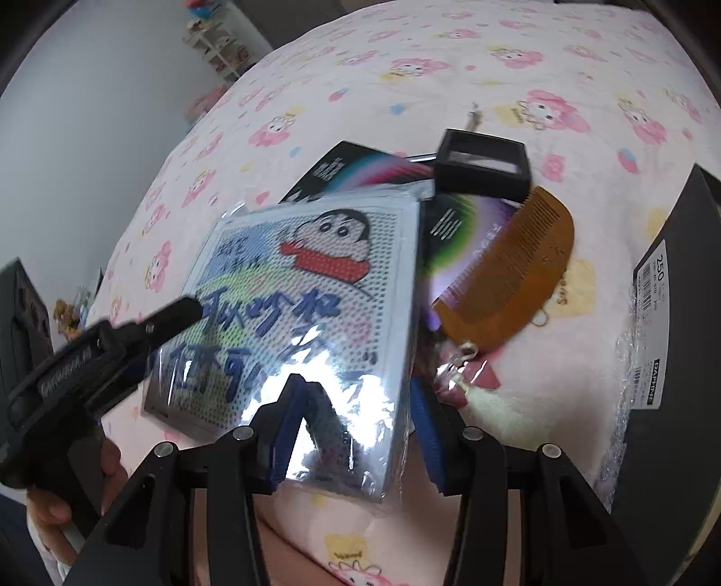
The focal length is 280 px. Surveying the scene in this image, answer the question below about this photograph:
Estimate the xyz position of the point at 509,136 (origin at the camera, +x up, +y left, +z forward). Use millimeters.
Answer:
(155, -137, 189)

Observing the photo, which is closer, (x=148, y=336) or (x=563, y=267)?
(x=148, y=336)

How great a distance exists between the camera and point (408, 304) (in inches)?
5.13

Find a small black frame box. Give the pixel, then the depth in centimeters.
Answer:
(482,164), 17.0 centimeters

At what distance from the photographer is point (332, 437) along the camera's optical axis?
11.4cm

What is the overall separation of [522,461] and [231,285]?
7.00 inches

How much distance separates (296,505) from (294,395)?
0.476 feet

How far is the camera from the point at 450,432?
2.98 inches

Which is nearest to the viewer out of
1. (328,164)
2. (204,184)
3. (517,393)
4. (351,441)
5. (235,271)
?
(351,441)

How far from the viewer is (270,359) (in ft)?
0.454

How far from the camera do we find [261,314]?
5.91 inches

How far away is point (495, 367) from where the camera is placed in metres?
0.146

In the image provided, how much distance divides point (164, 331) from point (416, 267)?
13.8 centimetres

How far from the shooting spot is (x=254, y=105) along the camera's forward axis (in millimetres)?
454

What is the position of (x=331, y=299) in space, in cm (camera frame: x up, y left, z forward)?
(0.4, 1.3, 14.1)

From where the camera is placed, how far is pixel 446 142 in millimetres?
188

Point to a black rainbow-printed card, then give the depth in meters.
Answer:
[360, 173], 0.212 meters

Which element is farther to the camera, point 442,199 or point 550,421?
point 442,199

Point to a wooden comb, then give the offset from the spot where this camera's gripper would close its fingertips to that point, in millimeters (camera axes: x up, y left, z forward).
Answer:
[509,280], offset (53, -89, 17)

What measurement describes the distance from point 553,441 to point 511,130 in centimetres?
25.5

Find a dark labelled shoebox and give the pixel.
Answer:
(676, 288)
